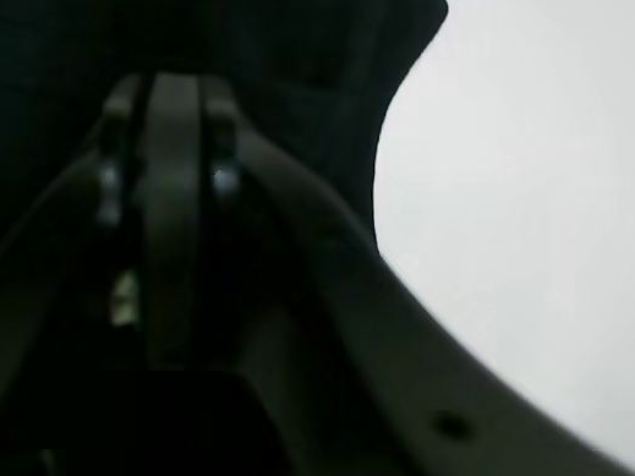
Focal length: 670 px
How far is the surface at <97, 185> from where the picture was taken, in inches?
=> Depth: 3.5 inches.
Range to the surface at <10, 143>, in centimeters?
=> Somewhere near 17.8 centimeters.
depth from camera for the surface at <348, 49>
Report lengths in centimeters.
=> Looks like 18.1 centimeters.
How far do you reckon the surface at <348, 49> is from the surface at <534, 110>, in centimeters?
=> About 5.8 centimeters apart.
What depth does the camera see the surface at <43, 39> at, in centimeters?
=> 17.8 centimeters, roughly.
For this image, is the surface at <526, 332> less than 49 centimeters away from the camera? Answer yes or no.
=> Yes
